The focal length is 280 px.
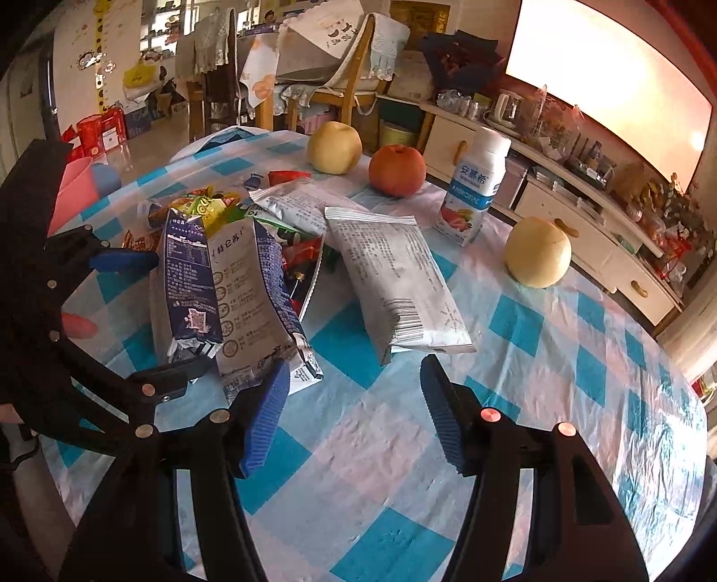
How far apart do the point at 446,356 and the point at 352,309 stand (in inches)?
3.29

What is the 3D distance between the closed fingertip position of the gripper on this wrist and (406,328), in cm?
6.1

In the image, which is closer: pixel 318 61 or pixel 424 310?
pixel 424 310

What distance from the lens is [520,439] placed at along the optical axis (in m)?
0.060

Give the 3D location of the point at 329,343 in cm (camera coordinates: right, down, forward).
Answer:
(-1.8, 3.7, 19.7)

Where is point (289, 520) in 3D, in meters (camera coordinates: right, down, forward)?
(-0.037, 0.130, 0.113)

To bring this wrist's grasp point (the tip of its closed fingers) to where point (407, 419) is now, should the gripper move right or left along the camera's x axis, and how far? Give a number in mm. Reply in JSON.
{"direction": "right", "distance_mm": 34}

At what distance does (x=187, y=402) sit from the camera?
0.488 feet

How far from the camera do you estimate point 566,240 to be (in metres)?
0.220

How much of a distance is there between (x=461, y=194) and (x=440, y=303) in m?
0.137

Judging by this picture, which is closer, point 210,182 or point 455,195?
point 455,195

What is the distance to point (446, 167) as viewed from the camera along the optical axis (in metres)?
1.250

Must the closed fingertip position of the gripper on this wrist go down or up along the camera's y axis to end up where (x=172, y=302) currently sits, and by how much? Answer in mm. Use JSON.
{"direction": "up", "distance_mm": 31}

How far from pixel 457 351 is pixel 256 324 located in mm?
148

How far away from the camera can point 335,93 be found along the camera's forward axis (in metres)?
1.146

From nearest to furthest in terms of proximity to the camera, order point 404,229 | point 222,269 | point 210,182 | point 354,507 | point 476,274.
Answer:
1. point 354,507
2. point 222,269
3. point 404,229
4. point 476,274
5. point 210,182

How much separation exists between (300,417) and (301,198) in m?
0.175

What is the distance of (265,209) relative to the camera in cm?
21.5

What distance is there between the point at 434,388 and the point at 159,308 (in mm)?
159

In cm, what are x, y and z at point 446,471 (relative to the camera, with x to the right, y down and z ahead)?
(5.9, 11.5, 14.1)

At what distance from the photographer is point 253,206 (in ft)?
0.734

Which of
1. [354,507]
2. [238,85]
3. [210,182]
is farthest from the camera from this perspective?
[238,85]

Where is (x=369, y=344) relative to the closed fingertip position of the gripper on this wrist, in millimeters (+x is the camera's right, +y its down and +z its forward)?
(10, 2, 72)

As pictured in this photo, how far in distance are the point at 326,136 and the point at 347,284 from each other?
0.751 feet

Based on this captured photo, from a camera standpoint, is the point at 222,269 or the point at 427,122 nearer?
the point at 222,269

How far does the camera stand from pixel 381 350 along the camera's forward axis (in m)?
0.175

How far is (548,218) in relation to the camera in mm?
1019
